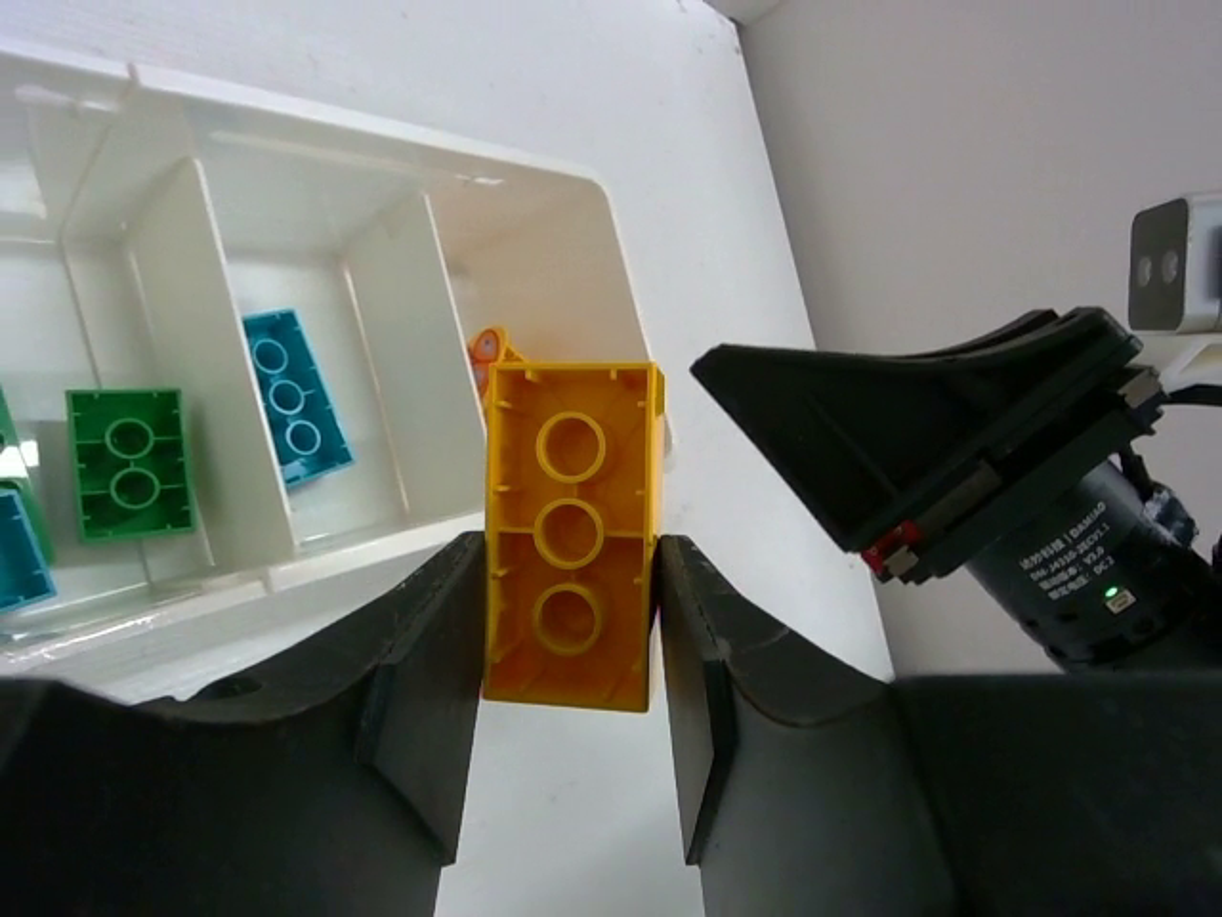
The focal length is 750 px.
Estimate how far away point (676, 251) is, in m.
0.567
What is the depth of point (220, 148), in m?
0.228
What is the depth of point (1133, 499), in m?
0.222
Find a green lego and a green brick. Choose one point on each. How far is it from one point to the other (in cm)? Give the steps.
Green lego: pixel (14, 476), depth ≈ 22.3 cm
Green brick: pixel (128, 444), depth ≈ 23.5 cm
Offset in the image plane ≈ 2.9 cm
Depth offset = 23.5 − 22.3 = 1.2 cm
Straight-line distance = √(offset in the image plane² + depth offset²) = √(2.9² + 1.2²) = 3.1 cm
